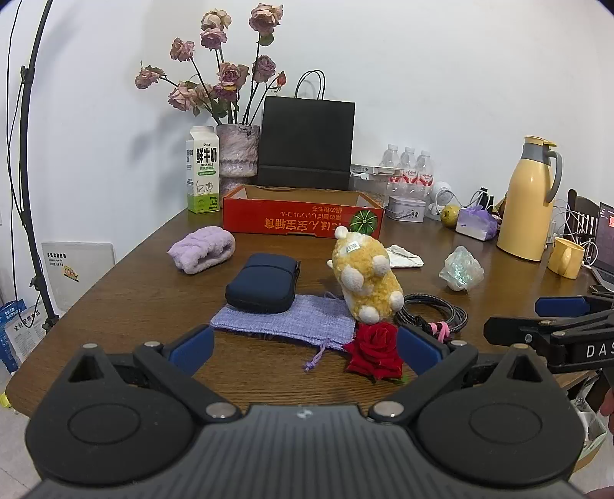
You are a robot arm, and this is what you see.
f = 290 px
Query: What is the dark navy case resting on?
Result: The dark navy case is resting on a lilac cloth pouch on the table.
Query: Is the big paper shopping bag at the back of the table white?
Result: No, the big paper shopping bag at the back of the table is black.
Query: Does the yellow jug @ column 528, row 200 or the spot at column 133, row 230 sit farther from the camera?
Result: The spot at column 133, row 230.
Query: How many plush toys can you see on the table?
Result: One plush toy.
